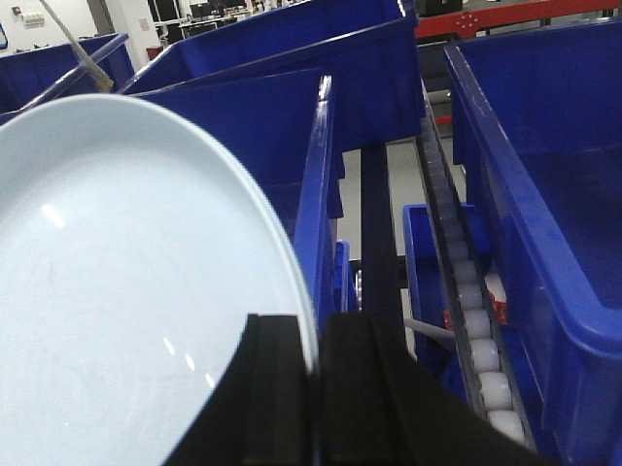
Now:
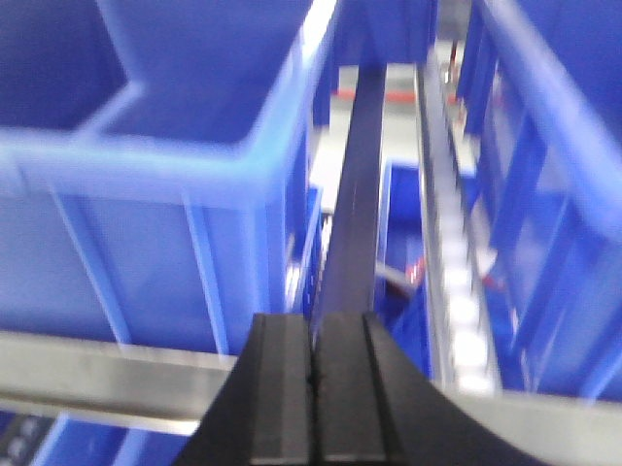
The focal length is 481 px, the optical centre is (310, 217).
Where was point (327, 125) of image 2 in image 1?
[340, 214]
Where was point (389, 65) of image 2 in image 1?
[387, 142]
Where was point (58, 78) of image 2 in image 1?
hidden
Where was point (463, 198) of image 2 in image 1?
[477, 270]
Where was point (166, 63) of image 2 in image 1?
hidden
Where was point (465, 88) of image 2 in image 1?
[461, 158]
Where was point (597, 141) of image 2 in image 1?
[569, 268]
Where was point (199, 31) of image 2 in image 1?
hidden
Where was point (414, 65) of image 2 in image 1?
[411, 137]
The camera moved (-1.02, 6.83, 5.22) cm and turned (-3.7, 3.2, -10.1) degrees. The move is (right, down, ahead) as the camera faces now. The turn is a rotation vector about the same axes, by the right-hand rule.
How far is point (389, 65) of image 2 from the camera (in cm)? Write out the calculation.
Same point in image 1: (387, 142)
Lens distortion: small
Without the rotation = (387, 142) rotated by (3.7, -3.2, 10.1) degrees = (375, 123)
Parallax in y = 123 - 65 = 58 px
Pixels from centre = 123 - 217 = -94 px
Depth = (focal length * move down - pixels from centre * move ahead) / parallax = (481 * 6.83 - (-94) * 5.22) / 58 = (3285.23 - (-490.68)) / 58 = 3775.91 / 58 = 65.1 cm
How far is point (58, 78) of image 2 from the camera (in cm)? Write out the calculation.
Same point in image 1: hidden, so can't triangulate
Estimated depth ≈ 57.8 cm
